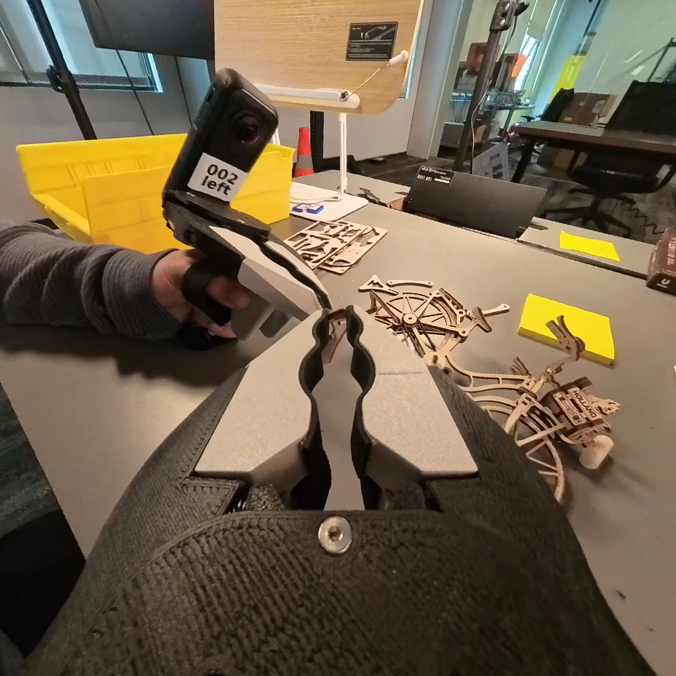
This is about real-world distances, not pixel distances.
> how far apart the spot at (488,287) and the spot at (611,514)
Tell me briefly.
I'd say 25.0 centimeters.
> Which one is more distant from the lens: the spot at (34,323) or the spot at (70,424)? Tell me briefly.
The spot at (34,323) is further.
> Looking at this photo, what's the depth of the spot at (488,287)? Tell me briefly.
The camera is 35.0 centimeters from the spot at (488,287).
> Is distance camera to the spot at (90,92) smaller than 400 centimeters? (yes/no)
Yes.
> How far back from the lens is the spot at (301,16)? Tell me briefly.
Somewhere near 41.6 centimeters.
